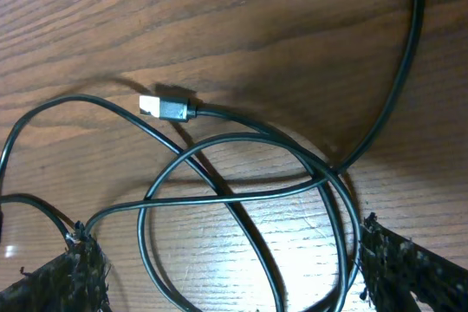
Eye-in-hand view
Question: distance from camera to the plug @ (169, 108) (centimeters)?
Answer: About 16.5 centimeters.

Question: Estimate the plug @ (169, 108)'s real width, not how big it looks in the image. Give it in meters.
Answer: About 0.013 meters.

